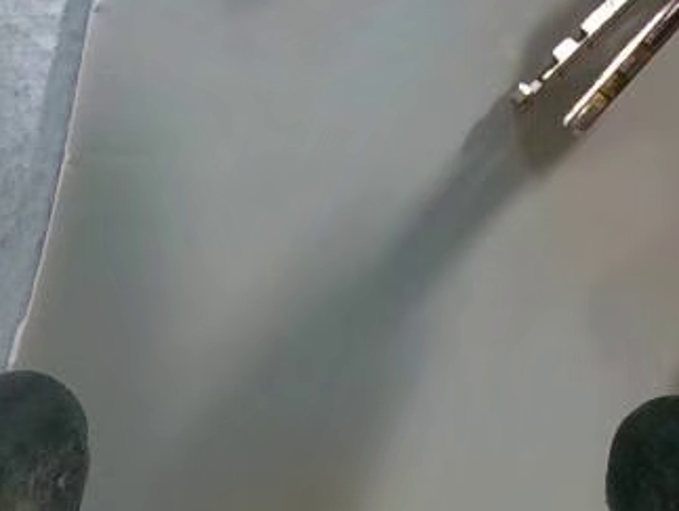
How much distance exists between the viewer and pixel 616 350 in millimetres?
202

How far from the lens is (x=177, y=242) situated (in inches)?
5.83

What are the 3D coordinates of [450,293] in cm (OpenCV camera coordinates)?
(2.3, 0.8, 17.6)

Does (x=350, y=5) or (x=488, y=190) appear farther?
(x=488, y=190)

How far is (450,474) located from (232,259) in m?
0.079

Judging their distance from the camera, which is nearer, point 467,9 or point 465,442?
point 467,9

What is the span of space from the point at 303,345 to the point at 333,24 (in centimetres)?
5.9

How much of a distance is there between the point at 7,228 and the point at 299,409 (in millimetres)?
67

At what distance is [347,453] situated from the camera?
179 millimetres

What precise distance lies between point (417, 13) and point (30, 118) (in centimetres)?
6.8

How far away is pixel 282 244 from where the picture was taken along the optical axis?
15.6 cm

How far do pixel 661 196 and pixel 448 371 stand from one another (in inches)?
2.39

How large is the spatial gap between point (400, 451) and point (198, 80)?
0.091 meters

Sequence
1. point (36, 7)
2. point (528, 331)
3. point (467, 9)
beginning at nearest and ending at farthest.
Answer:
point (36, 7) → point (467, 9) → point (528, 331)

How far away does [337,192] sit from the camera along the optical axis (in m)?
0.158

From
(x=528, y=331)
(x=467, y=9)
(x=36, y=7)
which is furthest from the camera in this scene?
(x=528, y=331)

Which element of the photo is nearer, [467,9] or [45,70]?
[45,70]

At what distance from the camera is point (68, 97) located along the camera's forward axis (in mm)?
135

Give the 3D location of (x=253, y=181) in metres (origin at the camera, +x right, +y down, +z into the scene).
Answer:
(-0.015, -0.013, 0.150)

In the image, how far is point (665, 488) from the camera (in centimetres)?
9.0

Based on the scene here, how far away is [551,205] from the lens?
17.9cm

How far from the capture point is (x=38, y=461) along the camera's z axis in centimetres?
8.1

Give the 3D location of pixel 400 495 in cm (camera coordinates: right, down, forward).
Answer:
(1.4, 5.5, 19.0)
